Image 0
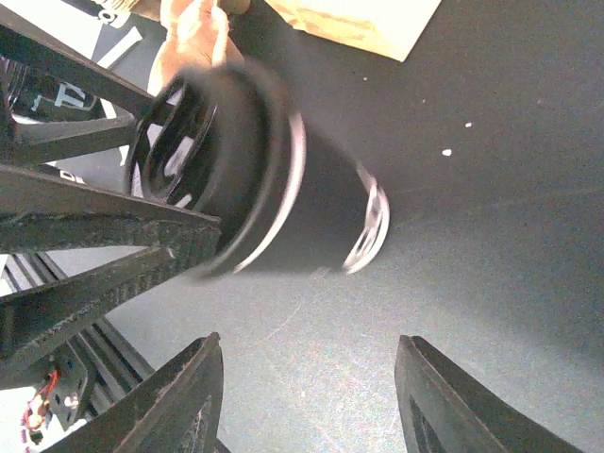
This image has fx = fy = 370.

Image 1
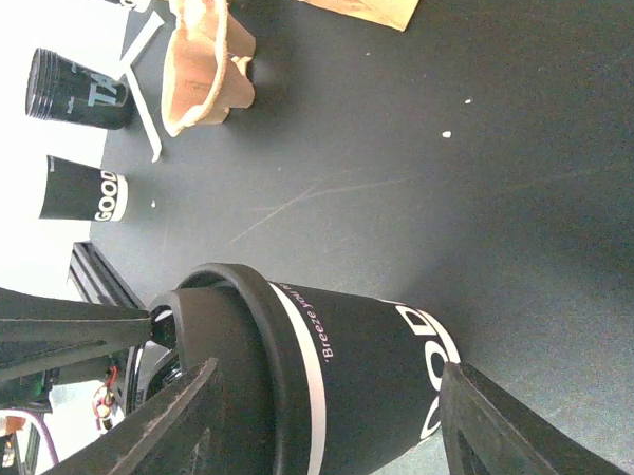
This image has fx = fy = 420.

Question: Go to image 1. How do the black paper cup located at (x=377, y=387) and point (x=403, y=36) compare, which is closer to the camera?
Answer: The black paper cup located at (x=377, y=387).

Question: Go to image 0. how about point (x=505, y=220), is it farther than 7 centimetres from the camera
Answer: Yes.

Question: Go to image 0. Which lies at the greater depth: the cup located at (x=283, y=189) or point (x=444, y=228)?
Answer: Point (x=444, y=228).

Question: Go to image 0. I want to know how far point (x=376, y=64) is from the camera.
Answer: 23.8 centimetres.

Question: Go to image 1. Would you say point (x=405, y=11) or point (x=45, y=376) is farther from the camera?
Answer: Point (x=45, y=376).

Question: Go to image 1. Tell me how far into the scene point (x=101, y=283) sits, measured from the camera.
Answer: 57.5 centimetres.

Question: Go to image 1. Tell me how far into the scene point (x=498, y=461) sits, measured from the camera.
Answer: 6.5 centimetres.

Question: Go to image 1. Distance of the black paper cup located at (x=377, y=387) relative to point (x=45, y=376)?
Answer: 44.9 centimetres.

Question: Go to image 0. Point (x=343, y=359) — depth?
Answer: 21.2 centimetres.

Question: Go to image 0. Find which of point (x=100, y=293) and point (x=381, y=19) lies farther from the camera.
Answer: Point (x=381, y=19).

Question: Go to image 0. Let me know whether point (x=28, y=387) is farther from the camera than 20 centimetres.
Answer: Yes.

